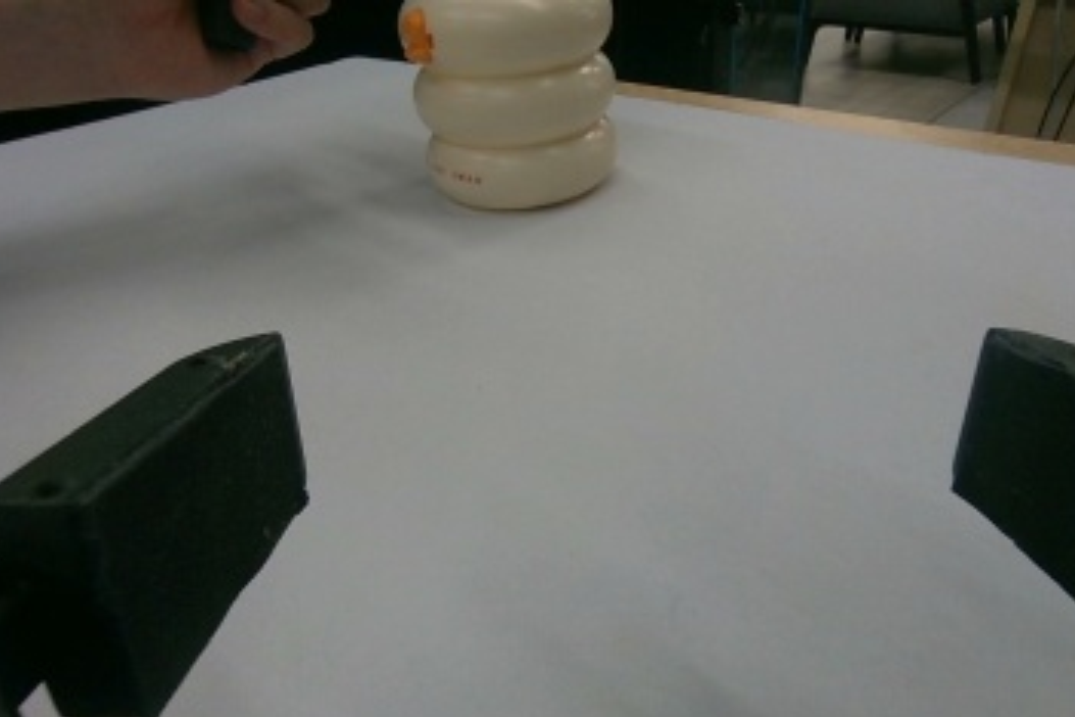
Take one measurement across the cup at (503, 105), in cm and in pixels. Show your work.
True size ≈ 9.2 cm
Edge pixels: (418, 105), (607, 105)
Size in the image = 607 − 418 = 189 px
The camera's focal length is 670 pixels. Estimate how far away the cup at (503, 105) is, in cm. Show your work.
Distance from the camera = focal length × true size ÷ size in the image = 670 × 9.2 ÷ 189 = 32.6 cm
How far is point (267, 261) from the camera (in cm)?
31.5
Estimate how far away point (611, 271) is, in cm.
28.3
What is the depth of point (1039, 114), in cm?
127.7
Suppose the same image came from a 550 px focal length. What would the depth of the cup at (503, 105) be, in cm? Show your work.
Distance from the camera = focal length × true size ÷ size in the image = 550 × 9.2 ÷ 189 = 26.8 cm
